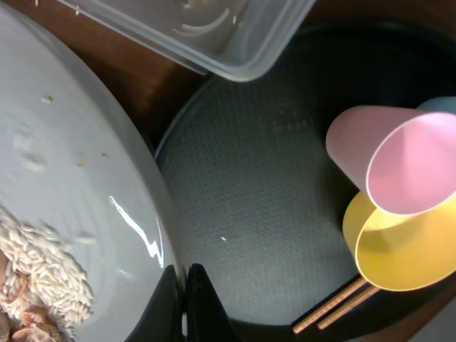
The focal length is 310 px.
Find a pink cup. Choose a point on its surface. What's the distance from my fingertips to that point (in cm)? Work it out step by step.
Where the fingertips would meet: pixel (185, 281), depth ≈ 9.5 cm
Pink cup: pixel (401, 148), depth ≈ 21.6 cm
Ahead = object depth - fingertip depth = 21.6 - 9.5 = 12.1 cm
Right of the fingertips ≈ 15.1 cm
Down from the fingertips ≈ -5.0 cm
Total distance = √(ahead² + right² + down²) = √(12.1² + 15.1² + (-5.0)²) = 20.0 cm
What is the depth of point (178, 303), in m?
0.07
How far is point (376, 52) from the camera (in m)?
0.27
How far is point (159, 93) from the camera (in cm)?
26.8
